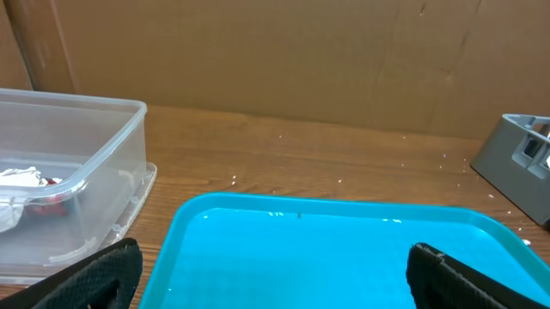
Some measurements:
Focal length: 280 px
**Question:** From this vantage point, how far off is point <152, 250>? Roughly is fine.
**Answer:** The camera sees point <152, 250> at a depth of 0.29 m.

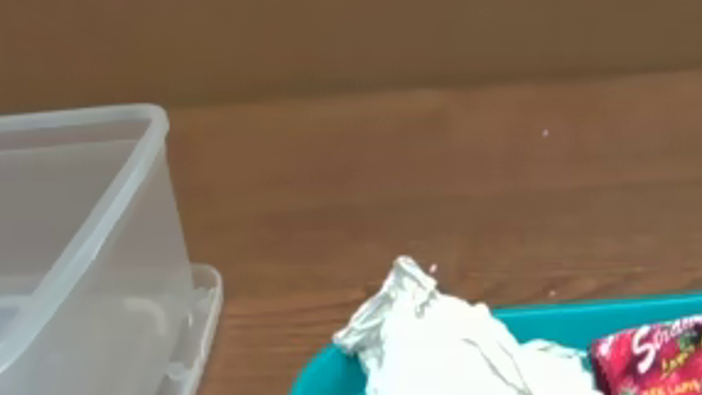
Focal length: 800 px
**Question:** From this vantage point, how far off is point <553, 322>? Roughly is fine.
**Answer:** The camera sees point <553, 322> at a depth of 0.34 m.

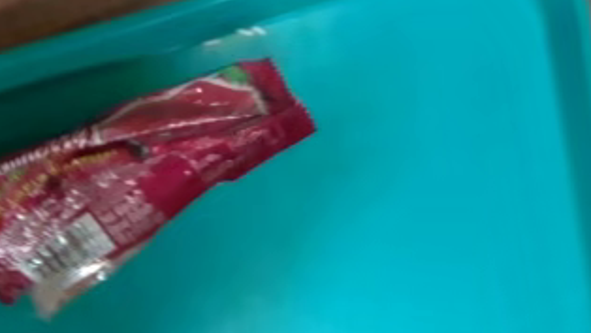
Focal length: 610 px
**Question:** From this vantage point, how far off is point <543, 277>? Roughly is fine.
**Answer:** The camera sees point <543, 277> at a depth of 0.29 m.

